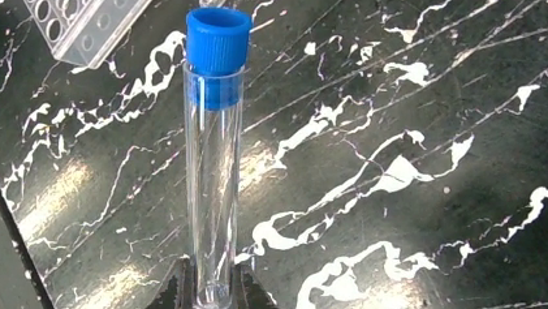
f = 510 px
**Question:** Measure the width of the blue cap at pixel (x=219, y=31) from the image. (in mm)
**Answer:** Approx. 12 millimeters.

**Question:** What is the distance between the camera and the blue cap at pixel (x=219, y=31)? (in mm)
**Answer:** Approx. 96 millimeters.

